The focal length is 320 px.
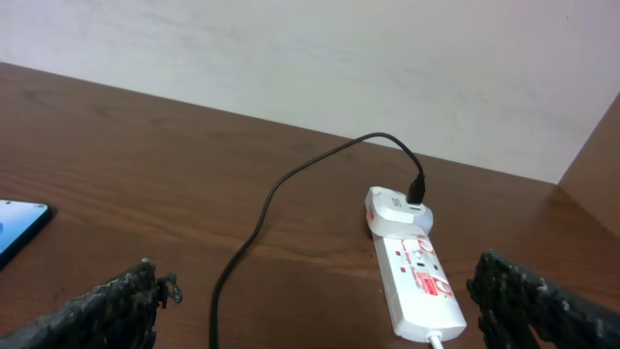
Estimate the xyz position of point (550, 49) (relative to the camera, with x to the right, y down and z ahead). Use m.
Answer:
(0.420, -0.212, 0.536)

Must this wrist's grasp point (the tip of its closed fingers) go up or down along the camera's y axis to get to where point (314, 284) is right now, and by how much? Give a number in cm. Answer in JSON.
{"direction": "down", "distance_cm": 7.4}

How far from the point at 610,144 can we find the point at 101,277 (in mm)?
784

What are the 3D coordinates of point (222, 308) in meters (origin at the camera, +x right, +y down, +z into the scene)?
(-0.072, 0.115, 0.265)

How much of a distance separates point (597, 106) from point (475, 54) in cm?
26.4

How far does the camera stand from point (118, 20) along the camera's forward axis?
537 mm

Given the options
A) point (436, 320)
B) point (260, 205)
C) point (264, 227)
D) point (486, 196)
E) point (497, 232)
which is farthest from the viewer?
point (486, 196)

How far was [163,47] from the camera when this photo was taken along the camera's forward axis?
0.557m

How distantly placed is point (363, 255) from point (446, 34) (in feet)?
1.345

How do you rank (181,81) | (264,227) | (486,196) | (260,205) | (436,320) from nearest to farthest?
(436,320) < (264,227) < (260,205) < (486,196) < (181,81)

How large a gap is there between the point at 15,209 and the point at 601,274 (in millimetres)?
694

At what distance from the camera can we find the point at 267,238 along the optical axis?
0.347m

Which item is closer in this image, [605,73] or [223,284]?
[223,284]

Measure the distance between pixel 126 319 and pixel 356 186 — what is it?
0.419 meters

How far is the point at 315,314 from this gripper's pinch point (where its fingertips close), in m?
0.206

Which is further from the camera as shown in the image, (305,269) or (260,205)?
(260,205)

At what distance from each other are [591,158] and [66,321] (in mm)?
792

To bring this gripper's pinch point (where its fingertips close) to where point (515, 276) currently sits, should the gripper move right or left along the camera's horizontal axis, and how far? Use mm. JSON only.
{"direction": "right", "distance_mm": 52}

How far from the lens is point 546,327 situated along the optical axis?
6.7 cm

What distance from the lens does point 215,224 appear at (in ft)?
1.144

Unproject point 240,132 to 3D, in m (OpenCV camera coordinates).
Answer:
(-0.117, -0.072, 0.556)

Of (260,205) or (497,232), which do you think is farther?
(497,232)

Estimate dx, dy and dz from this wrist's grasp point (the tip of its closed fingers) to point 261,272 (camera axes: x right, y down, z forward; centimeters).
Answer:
(-4.4, 6.2, 21.0)

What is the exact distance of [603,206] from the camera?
54.3cm

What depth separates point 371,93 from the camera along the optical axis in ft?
1.929

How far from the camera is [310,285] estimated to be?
30.5cm

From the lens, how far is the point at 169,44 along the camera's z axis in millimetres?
554
